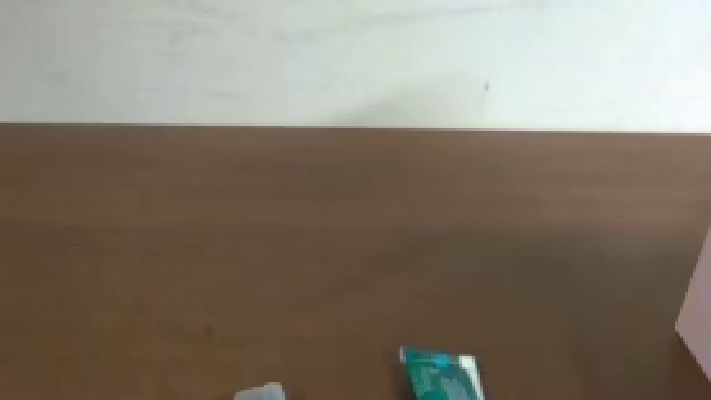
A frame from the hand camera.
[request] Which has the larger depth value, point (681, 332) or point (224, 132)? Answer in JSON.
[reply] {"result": "point (224, 132)"}
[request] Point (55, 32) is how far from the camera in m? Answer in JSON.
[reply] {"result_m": 0.584}
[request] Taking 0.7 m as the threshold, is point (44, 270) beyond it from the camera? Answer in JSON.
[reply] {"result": false}
